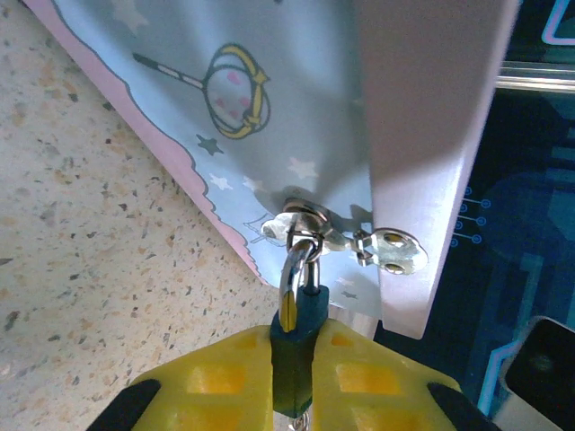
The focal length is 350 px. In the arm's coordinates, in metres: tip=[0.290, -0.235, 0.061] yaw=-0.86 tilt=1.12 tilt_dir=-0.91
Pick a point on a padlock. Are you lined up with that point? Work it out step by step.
Padlock: pixel (296, 345)
Spot straight below the gripper: (153, 286)
Error right in the picture ≈ -0.008 m, after correcting for the viewing angle (in raw pixels, the point is right of the landing spot)
Error up in the picture ≈ 0.009 m, after correcting for the viewing angle (in raw pixels, the point is below the landing spot)
Picture right, in the arm's axes = (cos(yaw), sin(yaw)) = (cos(-0.86), sin(-0.86)) = (0.652, -0.758)
Picture up, in the arm's axes = (-sin(yaw), cos(yaw)) = (0.758, 0.652)
Move = error right · picture right + error up · picture up = -0.008 · (0.652, -0.758) + 0.009 · (0.758, 0.652) = (0.002, 0.012) m
New position = tip + move = (0.290, -0.235) + (0.002, 0.012) = (0.292, -0.223) m
Length of the move = √(0.002² + 0.012²) = 0.012 m
Lined up (within 0.02 m)? 0.012 < 0.02, so yes
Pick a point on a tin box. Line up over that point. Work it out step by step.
Tin box: pixel (296, 108)
Spot straight below the gripper: (153, 286)
Error right in the picture ≈ -0.003 m
Error up in the picture ≈ 0.062 m
Picture right, in the arm's axes = (cos(yaw), sin(yaw)) = (cos(-0.86), sin(-0.86)) = (0.652, -0.758)
Picture up, in the arm's axes = (-sin(yaw), cos(yaw)) = (0.758, 0.652)
Move = error right · picture right + error up · picture up = -0.003 · (0.652, -0.758) + 0.062 · (0.758, 0.652) = (0.045, 0.043) m
New position = tip + move = (0.290, -0.235) + (0.045, 0.043) = (0.335, -0.192) m
Length of the move = √(0.045² + 0.043²) = 0.062 m
Lined up already (within 0.02 m)? 0.062 ≥ 0.02, so no
